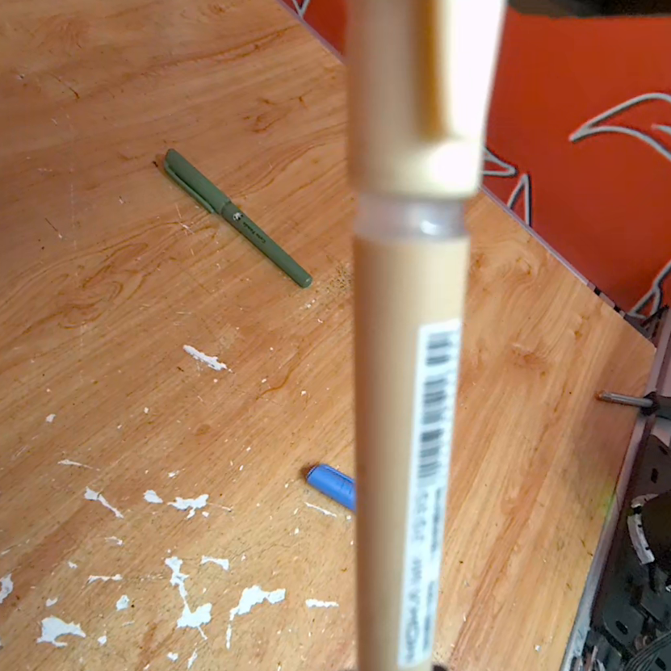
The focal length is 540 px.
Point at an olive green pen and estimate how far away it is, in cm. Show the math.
Position in the image: (176, 162)
Edges: (165, 157), (309, 285)
Apparent span = √((309 - 165)² + (285 - 157)²) = 193 px
Real span ≈ 13.8 cm
Distance from the camera = focal length · real span / apparent span = 540 · 13.8 / 193 = 38.6 cm
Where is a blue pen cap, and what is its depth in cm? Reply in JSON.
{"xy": [327, 479], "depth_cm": 33.1}
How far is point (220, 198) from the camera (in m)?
0.404
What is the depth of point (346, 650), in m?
0.297
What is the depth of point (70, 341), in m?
0.314
